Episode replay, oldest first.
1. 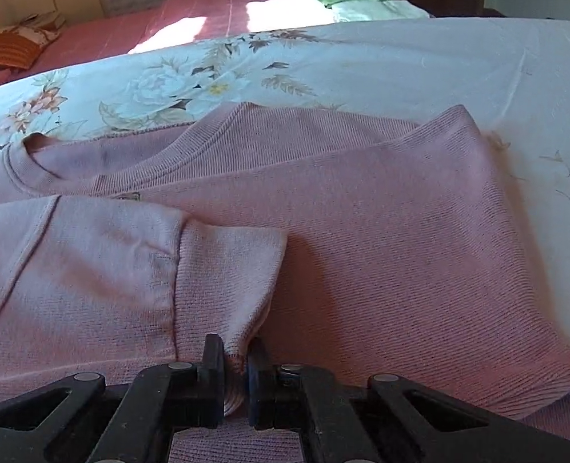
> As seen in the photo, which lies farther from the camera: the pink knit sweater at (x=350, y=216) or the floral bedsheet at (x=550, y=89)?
The floral bedsheet
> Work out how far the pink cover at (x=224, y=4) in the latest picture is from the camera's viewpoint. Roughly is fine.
About 141 cm
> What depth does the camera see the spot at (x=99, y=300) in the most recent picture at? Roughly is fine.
About 18 cm
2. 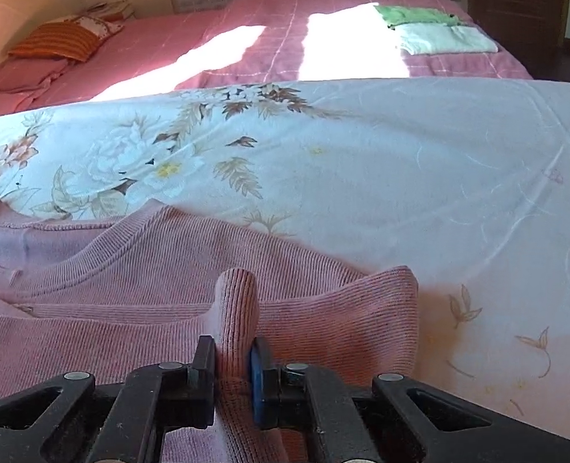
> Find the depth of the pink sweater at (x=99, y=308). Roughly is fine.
About 22 cm
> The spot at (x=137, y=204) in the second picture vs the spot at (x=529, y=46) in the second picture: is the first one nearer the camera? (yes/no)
Yes
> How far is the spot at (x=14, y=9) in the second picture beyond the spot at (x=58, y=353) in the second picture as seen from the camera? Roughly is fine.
About 129 cm
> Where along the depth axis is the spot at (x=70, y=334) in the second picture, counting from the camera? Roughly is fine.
About 20 cm
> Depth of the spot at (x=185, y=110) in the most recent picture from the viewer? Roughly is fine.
About 36 cm
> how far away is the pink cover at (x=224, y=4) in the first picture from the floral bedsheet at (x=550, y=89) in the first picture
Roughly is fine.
About 139 cm
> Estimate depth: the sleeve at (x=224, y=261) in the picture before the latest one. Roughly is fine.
About 19 cm
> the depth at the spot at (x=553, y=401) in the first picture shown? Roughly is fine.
About 13 cm
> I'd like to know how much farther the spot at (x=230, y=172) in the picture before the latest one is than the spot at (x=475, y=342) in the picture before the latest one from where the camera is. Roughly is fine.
About 10 cm
